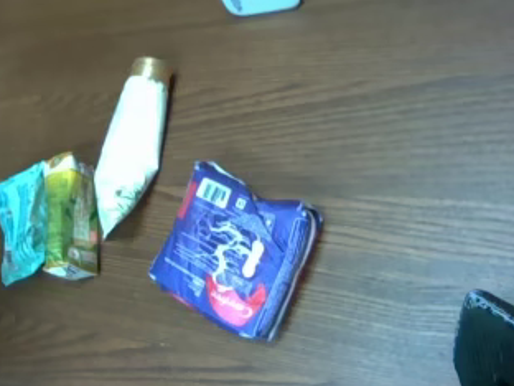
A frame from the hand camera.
breadth of the purple packet: 122mm
